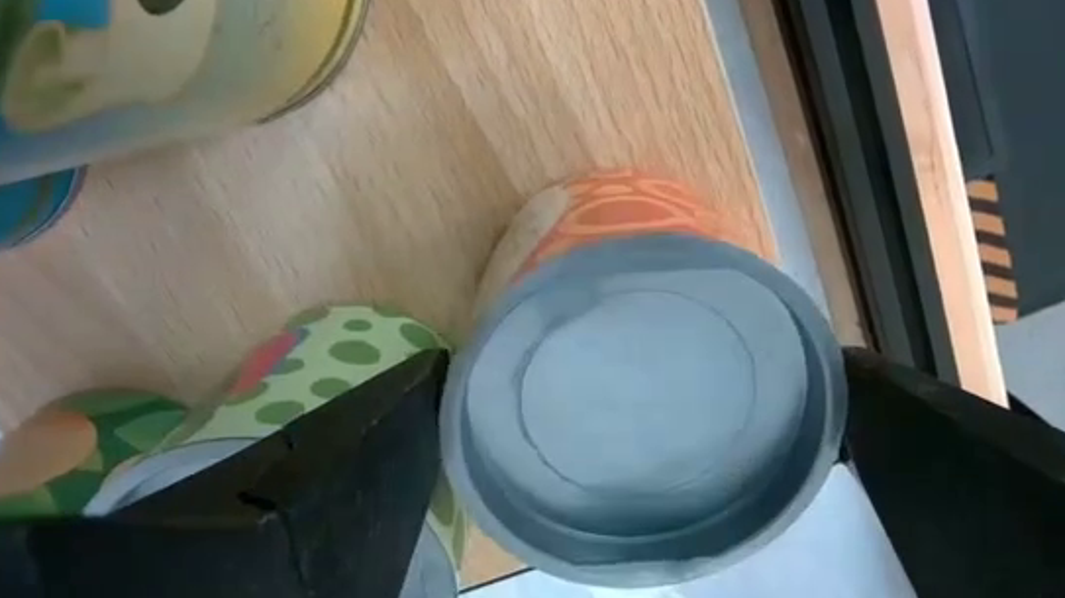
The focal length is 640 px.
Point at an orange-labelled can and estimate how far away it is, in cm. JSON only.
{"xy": [646, 397], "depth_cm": 11.0}
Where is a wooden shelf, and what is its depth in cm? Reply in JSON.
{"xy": [544, 102], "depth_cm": 14.8}
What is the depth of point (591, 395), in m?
0.109
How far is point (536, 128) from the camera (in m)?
0.150
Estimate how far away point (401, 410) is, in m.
0.085
